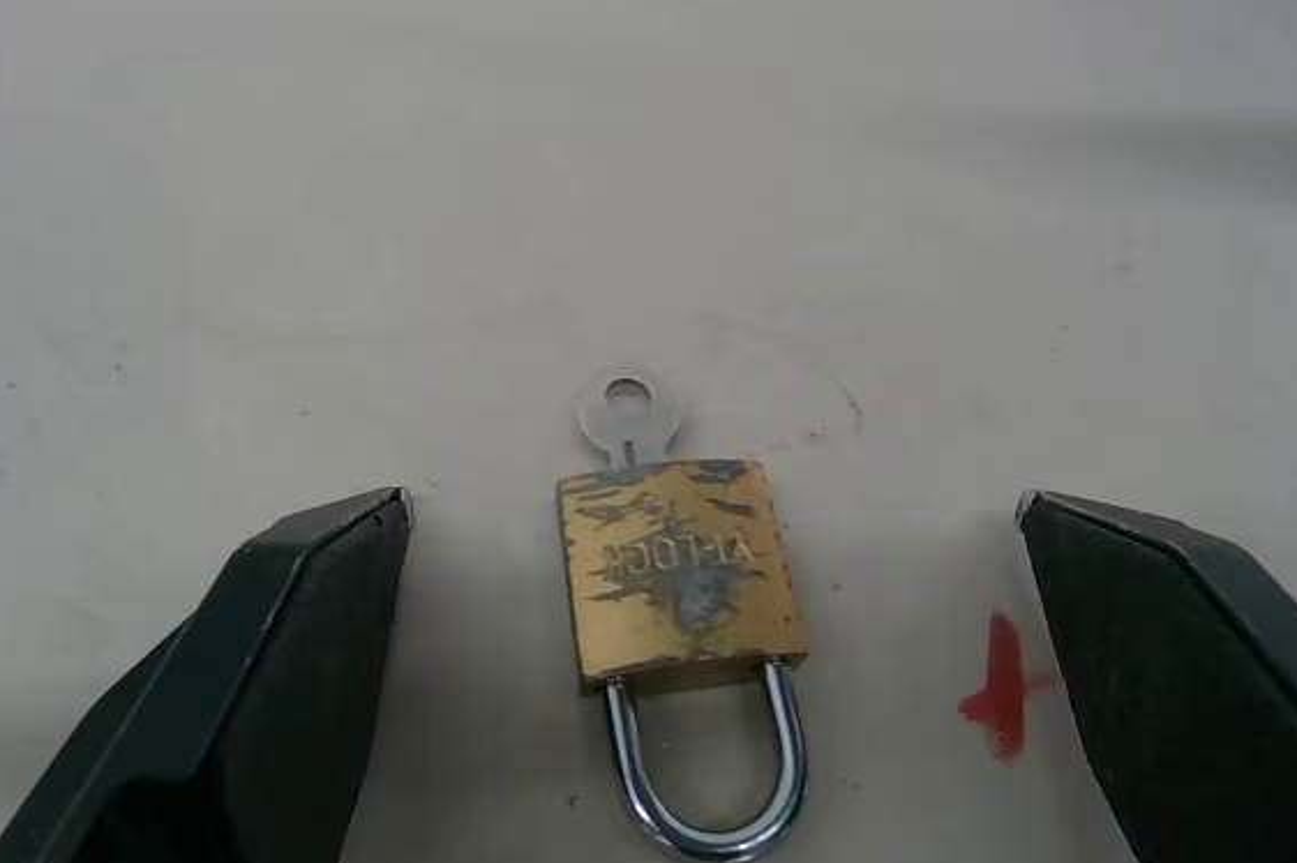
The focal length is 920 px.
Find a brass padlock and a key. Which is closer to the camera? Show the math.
Brass padlock: at (677, 580), depth ≈ 9.4 cm
Key: at (624, 416), depth ≈ 11.4 cm
Comparison: 9.4 < 11.4
Closer: brass padlock
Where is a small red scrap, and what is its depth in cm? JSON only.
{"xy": [1005, 693], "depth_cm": 10.1}
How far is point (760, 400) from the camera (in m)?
0.119
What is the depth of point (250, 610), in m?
0.069
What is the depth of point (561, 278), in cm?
12.7
